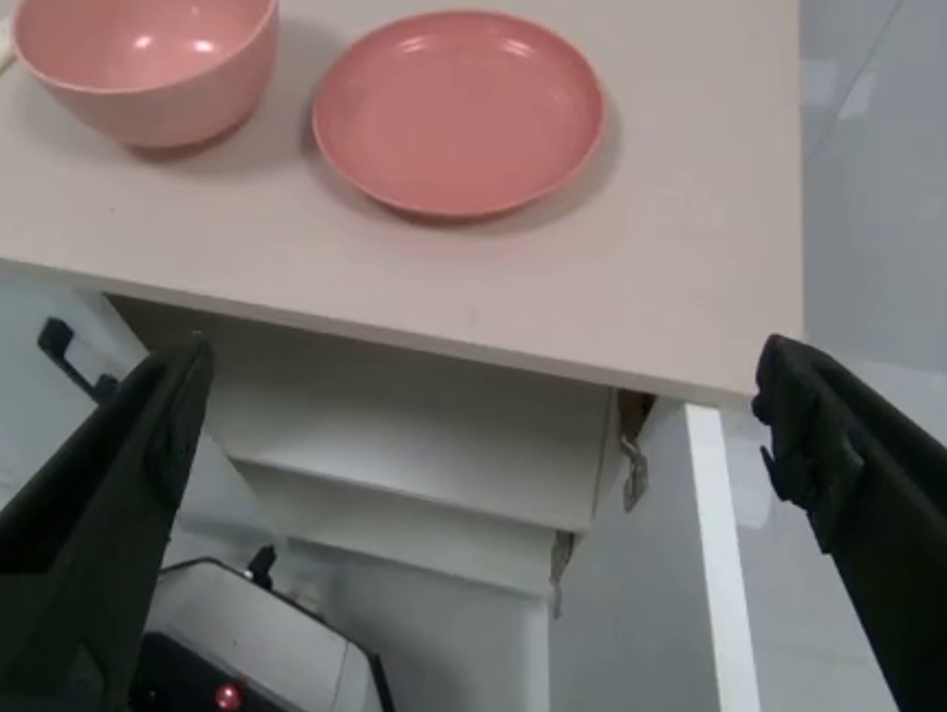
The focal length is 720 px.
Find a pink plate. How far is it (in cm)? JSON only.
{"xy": [461, 106], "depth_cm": 41.0}
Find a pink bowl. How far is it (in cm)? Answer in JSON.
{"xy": [148, 51], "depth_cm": 44.4}
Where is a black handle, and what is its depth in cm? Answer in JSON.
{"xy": [56, 338], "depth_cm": 49.8}
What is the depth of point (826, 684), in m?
0.91
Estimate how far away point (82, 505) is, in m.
0.09
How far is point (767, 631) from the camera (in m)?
0.94
